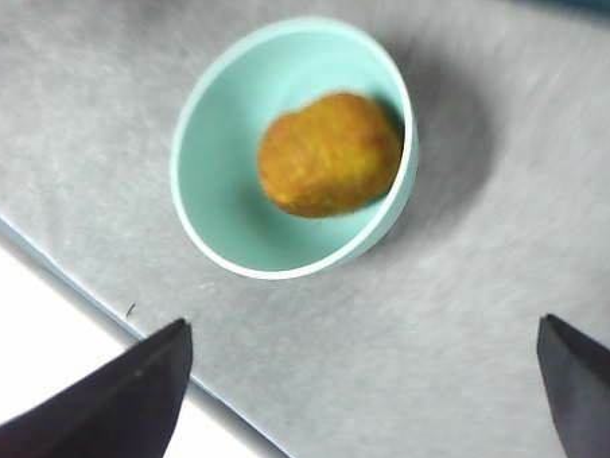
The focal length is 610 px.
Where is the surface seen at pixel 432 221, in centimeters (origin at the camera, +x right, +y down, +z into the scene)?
(6.2, -0.3, 28.9)

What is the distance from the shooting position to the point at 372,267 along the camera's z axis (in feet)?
0.981

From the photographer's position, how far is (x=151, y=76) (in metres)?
0.393

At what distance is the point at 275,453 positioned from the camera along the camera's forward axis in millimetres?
305

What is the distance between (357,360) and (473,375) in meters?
0.055

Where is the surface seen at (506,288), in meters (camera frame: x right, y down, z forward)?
(0.090, 0.027, 0.266)

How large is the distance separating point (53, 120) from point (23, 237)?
8.0 centimetres

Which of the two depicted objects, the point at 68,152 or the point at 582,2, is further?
the point at 68,152

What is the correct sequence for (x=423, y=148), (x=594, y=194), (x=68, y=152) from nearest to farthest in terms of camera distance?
(x=594, y=194), (x=423, y=148), (x=68, y=152)

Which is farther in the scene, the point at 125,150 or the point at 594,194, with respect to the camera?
the point at 125,150

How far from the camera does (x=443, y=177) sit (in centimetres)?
29.1

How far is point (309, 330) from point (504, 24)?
0.596 ft

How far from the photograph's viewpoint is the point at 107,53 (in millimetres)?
415

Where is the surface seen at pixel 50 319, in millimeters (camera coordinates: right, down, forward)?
(-152, 54, 388)

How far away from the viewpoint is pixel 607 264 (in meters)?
0.248

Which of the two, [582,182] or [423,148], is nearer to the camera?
[582,182]

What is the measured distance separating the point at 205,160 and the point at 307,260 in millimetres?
73

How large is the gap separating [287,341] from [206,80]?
136 millimetres

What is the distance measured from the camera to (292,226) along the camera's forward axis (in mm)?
313

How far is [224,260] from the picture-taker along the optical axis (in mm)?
266

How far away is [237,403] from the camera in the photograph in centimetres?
31.7

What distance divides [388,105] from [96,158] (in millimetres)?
205

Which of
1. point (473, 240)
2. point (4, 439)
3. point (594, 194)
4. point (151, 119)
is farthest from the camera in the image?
point (151, 119)
